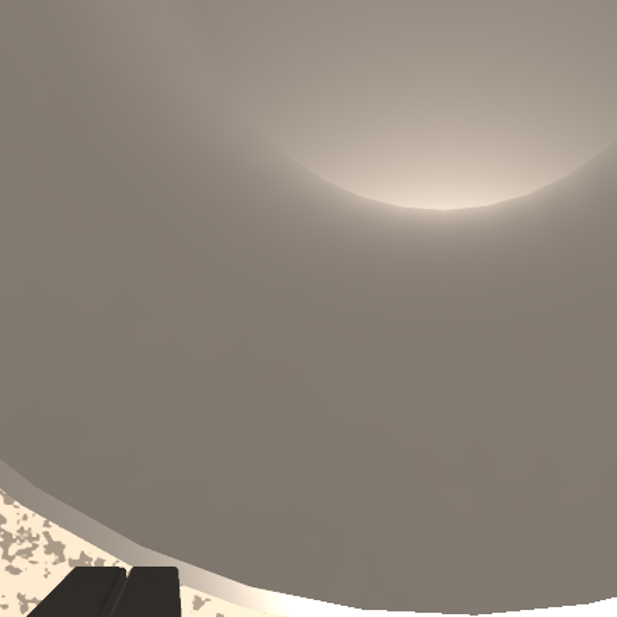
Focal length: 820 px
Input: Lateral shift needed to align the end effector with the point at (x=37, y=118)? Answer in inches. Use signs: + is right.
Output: -0.7
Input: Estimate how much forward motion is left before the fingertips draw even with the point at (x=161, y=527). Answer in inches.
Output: 0.4
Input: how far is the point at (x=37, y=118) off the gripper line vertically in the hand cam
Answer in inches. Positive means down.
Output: -2.0
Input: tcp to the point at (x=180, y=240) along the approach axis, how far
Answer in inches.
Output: 1.4
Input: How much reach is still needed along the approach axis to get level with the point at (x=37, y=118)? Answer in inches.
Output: 1.2
